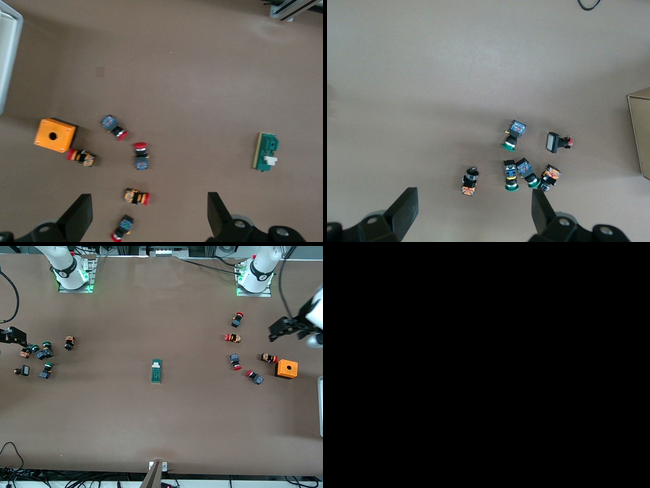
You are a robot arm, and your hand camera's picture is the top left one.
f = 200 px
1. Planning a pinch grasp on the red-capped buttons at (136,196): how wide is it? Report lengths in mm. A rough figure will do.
About 41 millimetres
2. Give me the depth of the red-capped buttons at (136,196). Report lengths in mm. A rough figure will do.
About 594 millimetres
